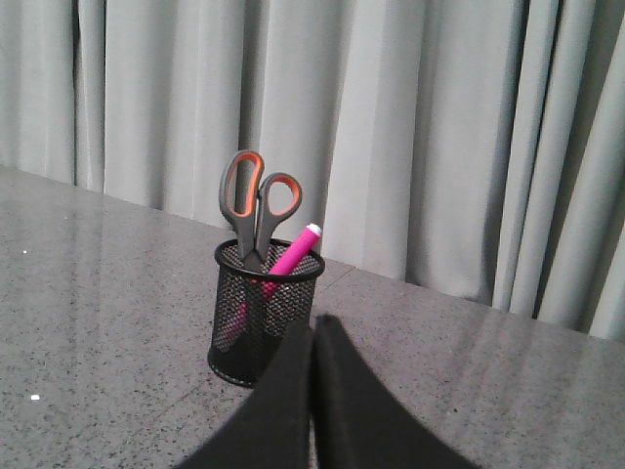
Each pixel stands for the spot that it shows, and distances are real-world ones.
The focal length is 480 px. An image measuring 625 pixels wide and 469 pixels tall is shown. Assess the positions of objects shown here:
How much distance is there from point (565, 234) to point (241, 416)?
0.60 meters

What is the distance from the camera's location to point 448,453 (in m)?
0.06

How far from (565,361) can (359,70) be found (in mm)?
417

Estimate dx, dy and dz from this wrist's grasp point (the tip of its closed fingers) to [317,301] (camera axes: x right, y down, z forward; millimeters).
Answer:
(1, 56, 430)

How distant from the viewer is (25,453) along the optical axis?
27.9cm

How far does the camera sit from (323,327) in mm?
104

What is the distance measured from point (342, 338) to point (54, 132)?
0.93m

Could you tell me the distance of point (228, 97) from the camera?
0.72m

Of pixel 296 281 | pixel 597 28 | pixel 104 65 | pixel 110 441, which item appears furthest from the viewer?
pixel 104 65

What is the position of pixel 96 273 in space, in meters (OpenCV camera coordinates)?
(-0.241, 0.053, 0.526)

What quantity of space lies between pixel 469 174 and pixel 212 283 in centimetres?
35.5

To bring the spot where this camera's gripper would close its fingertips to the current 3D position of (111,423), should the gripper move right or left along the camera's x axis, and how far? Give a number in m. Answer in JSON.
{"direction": "left", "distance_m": 0.133}

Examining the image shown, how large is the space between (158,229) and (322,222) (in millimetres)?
243

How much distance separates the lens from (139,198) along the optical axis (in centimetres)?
83.4

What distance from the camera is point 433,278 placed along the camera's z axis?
68.5 cm

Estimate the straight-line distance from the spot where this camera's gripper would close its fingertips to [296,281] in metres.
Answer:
0.24

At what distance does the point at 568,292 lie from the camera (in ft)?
1.96

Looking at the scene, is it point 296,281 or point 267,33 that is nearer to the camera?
point 296,281

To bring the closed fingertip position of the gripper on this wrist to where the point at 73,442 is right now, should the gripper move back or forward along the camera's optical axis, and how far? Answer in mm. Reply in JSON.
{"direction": "forward", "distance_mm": 176}

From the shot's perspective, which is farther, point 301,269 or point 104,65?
point 104,65

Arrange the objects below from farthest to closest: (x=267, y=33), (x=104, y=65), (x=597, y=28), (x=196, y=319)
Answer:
(x=104, y=65)
(x=267, y=33)
(x=597, y=28)
(x=196, y=319)

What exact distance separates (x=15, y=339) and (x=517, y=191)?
0.55 meters

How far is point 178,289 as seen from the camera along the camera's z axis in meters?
0.52

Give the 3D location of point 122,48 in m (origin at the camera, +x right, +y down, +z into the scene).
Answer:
(-0.308, -0.280, 0.767)

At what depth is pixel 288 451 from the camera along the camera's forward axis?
0.06 m

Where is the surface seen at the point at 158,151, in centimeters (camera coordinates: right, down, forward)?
(-27.0, -12.4, 82.2)

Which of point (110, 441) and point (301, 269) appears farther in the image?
point (301, 269)
